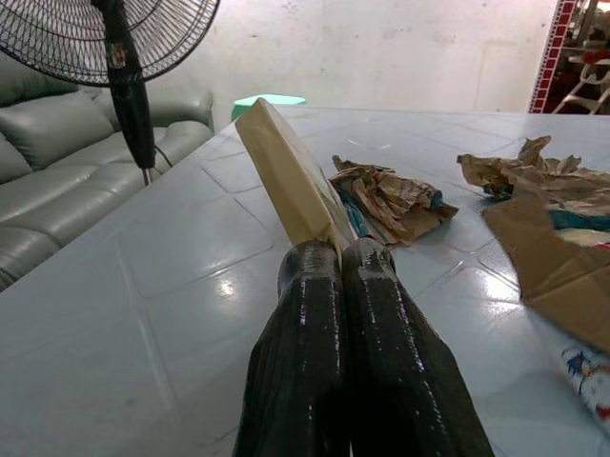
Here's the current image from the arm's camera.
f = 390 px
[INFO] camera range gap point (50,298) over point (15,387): 59 mm
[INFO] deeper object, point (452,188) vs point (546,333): point (452,188)
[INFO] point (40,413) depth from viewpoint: 174 mm
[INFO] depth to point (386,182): 334 mm
